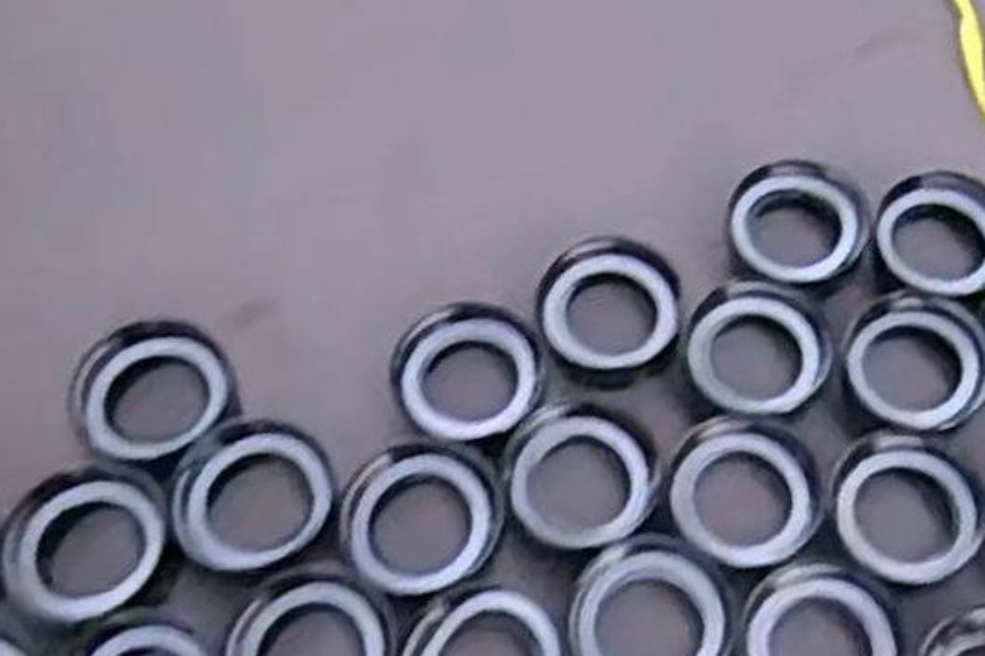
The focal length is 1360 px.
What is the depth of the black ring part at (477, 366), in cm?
60.5
